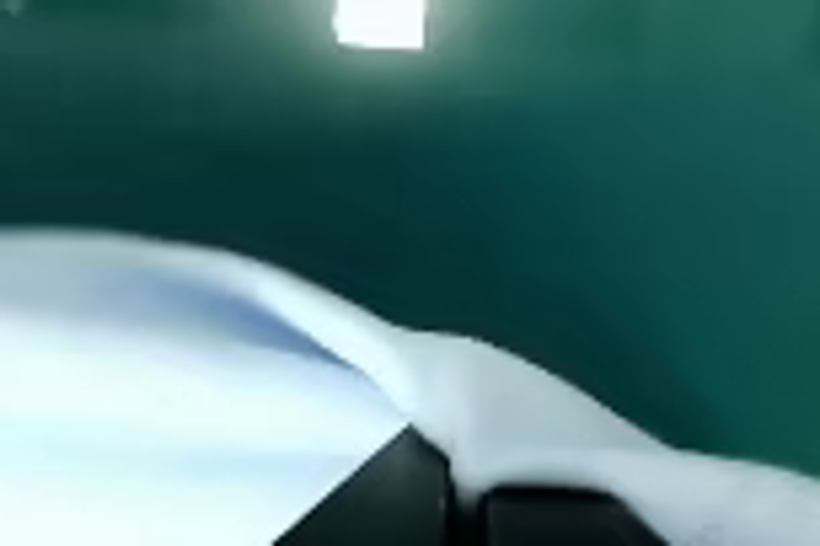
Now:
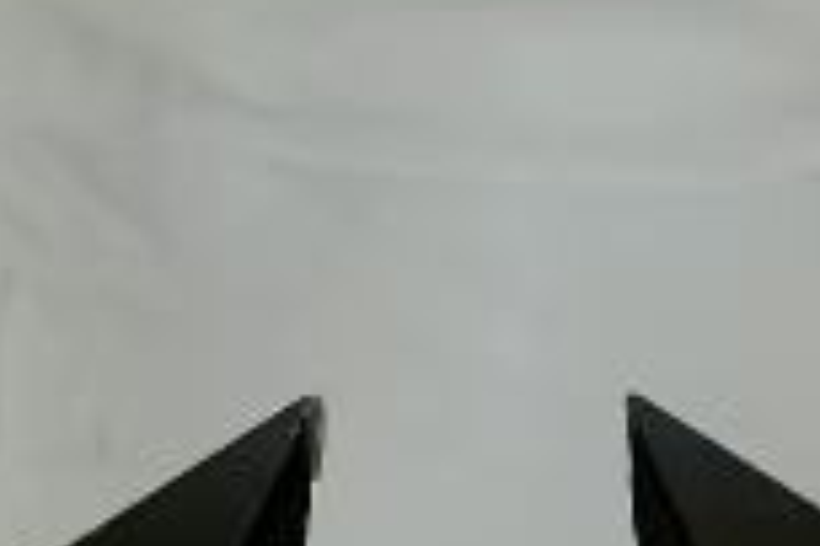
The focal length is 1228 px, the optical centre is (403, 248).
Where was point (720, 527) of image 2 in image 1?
on the gripper
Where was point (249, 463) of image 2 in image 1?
on the gripper
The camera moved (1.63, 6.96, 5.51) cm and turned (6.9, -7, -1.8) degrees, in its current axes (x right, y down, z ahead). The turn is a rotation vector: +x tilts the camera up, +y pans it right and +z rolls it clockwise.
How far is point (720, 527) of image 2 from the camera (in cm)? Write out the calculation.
Match in image 1: it moves with the camera, so can't triangulate
Depth by eye: about 13.6 cm
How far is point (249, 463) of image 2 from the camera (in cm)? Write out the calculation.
Match in image 1: it moves with the camera, so can't triangulate
Depth by eye: about 14.1 cm
